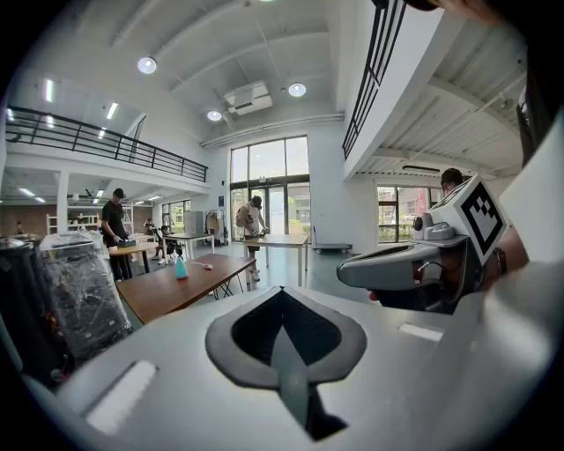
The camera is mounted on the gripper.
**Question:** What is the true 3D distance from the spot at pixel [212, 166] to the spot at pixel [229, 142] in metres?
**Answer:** Straight line: 1.30 metres.

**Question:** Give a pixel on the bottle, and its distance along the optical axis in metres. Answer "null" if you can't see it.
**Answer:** [181, 268], 0.71 metres

